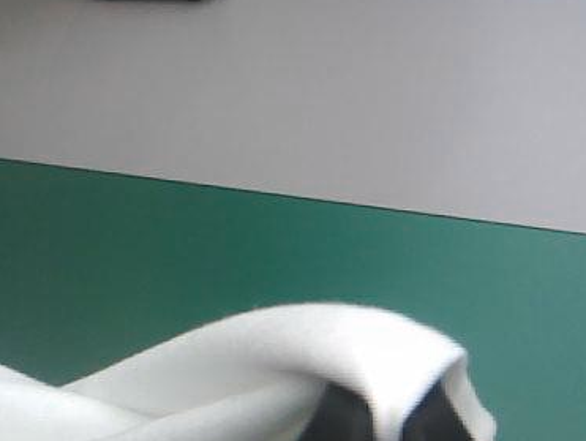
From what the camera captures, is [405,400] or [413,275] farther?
[413,275]

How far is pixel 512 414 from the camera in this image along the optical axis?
1.868ft

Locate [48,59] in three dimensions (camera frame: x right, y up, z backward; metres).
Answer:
(-0.657, 0.437, -2.210)

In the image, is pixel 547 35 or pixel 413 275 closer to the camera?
pixel 413 275

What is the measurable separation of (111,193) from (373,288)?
0.28 m

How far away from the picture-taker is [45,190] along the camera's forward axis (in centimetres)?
79.7

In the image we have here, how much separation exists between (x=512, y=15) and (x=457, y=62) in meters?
0.24

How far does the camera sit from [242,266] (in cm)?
70.0

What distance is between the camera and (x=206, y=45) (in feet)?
6.99

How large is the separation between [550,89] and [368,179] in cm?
50.7

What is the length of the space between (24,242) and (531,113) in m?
1.32

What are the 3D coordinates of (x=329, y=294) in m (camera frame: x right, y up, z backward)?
(0.031, -0.063, -0.665)

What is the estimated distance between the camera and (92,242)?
0.74 meters

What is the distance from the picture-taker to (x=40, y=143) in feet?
6.54

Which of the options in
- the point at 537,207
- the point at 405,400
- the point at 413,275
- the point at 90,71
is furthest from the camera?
the point at 90,71

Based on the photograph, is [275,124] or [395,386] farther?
[275,124]

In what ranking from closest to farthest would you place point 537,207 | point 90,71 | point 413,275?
point 413,275
point 537,207
point 90,71

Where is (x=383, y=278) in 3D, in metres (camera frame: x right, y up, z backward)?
(0.077, -0.050, -0.667)

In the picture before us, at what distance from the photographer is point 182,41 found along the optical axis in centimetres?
216.0

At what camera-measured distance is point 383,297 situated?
654 mm

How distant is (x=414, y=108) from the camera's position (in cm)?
183.5

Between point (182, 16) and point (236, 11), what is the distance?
152 millimetres

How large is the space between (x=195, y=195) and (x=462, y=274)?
271 millimetres
